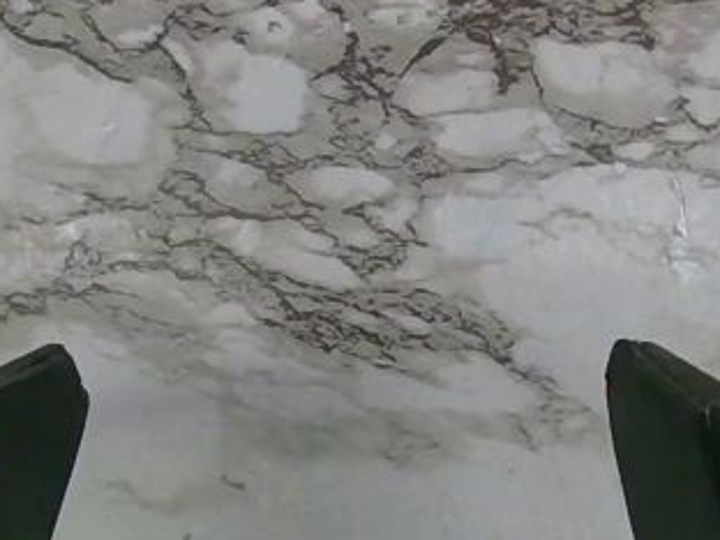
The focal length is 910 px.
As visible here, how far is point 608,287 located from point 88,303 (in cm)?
13.5

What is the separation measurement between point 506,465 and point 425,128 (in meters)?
0.091

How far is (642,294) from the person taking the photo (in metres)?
0.240

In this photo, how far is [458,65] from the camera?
238 mm

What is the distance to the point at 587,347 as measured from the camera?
0.782 feet

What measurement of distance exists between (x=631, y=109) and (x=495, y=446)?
9.7 cm

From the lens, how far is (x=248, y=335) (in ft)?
0.766

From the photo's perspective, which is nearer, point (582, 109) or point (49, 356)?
point (49, 356)

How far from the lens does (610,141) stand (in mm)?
240

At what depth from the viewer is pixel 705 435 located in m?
0.107

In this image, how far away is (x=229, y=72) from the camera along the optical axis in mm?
235

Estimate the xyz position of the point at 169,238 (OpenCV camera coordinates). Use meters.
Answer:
(-0.048, -0.008, 0.233)

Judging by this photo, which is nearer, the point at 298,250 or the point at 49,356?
the point at 49,356

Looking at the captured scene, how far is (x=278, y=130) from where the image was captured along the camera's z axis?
0.771ft

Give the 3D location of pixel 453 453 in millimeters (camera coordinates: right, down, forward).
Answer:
(24, 47, 236)

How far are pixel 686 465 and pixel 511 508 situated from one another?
129mm

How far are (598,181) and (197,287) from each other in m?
0.109

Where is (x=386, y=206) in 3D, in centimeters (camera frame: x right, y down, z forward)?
(0.7, -1.7, 23.6)

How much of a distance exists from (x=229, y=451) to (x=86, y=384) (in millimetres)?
40

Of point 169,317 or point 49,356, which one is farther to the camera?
point 169,317

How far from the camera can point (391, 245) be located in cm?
23.6
